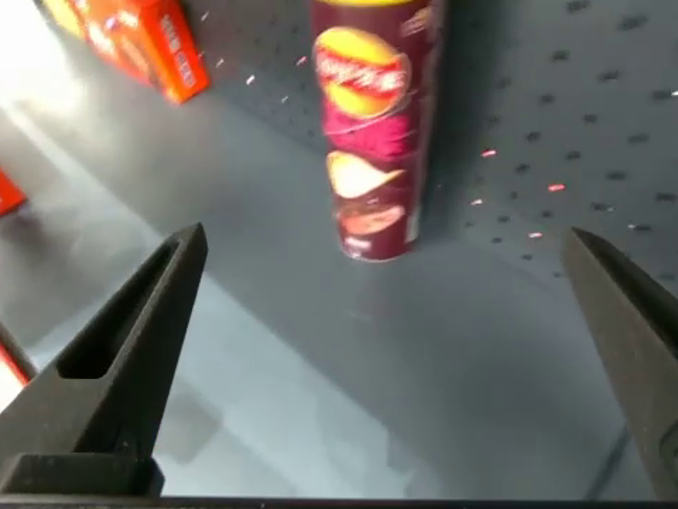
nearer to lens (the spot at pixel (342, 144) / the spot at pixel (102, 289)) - The spot at pixel (342, 144).
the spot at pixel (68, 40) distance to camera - 59.1 cm.
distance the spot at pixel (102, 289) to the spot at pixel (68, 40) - 40.3 cm.
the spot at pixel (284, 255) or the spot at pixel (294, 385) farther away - The spot at pixel (284, 255).
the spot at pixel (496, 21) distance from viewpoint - 23.0 cm.
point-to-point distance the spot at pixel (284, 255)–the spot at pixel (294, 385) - 10.7 cm.
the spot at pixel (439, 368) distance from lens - 31.3 cm.
